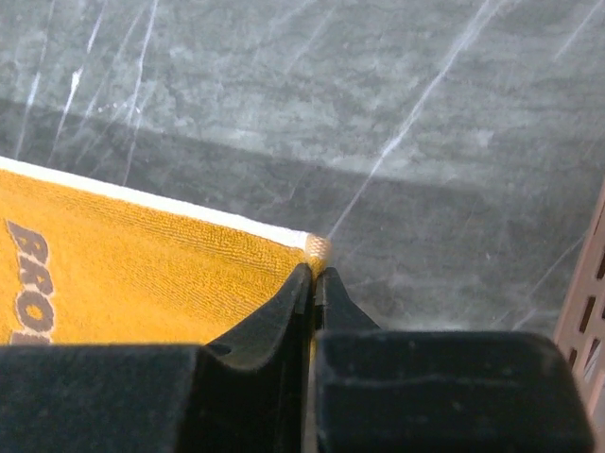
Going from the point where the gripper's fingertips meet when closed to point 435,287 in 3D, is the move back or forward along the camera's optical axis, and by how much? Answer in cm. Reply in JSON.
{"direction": "forward", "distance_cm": 4.0}

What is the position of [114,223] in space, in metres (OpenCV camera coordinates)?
(-0.097, -0.002, 0.220)

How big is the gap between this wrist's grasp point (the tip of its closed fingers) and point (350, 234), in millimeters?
64

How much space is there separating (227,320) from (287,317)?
4.60 inches

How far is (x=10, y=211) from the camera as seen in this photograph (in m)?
0.268

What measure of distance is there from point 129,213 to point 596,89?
0.226 m

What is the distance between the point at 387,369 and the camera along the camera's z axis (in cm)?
3.2

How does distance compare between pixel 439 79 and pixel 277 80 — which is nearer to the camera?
pixel 439 79

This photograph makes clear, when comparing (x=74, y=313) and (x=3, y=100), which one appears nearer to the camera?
(x=74, y=313)

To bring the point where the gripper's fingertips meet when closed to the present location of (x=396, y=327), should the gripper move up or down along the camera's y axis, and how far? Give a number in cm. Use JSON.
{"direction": "down", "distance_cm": 3.0}

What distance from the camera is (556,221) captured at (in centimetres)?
17.2

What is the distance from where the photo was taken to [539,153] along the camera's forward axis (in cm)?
17.7

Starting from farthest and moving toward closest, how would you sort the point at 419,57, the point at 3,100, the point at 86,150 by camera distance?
the point at 3,100 > the point at 86,150 > the point at 419,57

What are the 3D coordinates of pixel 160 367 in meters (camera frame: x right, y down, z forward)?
(-0.011, 0.011, 0.034)

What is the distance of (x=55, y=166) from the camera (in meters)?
0.297

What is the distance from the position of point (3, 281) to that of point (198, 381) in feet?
1.064

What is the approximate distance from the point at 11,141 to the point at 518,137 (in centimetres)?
34.4

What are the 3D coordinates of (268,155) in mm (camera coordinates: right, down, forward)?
(-18, -40, 232)

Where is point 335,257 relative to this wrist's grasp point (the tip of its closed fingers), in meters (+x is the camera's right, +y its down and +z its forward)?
(0.011, -0.002, 0.061)

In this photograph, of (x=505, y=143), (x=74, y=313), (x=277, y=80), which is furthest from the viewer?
(x=74, y=313)

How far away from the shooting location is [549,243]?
0.564 feet

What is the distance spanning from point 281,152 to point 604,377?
17.6cm

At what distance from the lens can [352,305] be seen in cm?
10.2

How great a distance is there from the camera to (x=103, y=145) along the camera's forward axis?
0.925ft

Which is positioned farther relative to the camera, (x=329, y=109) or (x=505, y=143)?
(x=329, y=109)

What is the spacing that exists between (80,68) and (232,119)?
5.35 inches

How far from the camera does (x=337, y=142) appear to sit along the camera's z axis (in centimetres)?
21.6
